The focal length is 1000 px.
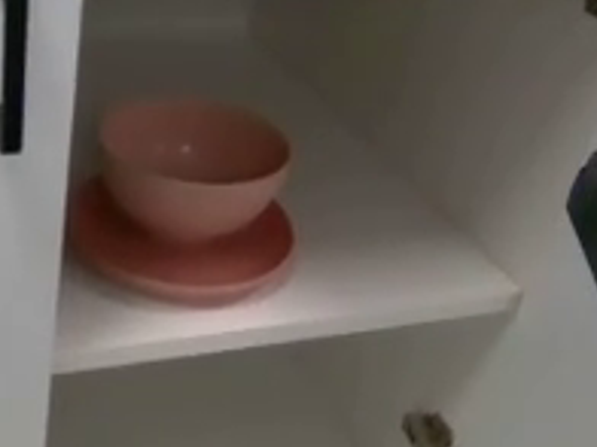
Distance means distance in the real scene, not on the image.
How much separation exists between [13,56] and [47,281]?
5.98 inches

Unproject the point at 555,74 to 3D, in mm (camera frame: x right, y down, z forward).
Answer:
(177, -104, 749)

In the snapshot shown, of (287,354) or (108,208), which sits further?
(287,354)

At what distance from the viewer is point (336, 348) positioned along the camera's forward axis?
1.006 m

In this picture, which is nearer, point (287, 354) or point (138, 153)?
point (138, 153)

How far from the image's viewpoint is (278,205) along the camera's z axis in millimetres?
785

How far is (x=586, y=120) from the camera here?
72.9 cm

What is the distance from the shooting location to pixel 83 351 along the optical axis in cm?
62.9

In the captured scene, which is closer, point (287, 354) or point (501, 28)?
point (501, 28)

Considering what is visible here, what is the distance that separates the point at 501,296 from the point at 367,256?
0.104 metres

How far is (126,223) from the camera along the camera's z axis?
0.729 meters

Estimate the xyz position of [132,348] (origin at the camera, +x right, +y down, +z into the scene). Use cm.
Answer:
(-10.9, 8.2, 64.7)

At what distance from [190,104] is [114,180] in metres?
0.126

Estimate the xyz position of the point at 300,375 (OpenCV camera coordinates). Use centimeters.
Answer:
(-0.1, 16.0, 105.5)

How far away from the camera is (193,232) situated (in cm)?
71.7

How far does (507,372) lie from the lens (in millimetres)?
823

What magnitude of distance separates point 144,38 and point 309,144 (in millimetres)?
246

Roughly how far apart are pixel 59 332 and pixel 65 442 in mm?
311

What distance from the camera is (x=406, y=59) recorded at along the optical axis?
0.889 metres

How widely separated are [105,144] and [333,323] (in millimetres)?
209

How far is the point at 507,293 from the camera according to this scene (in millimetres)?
798
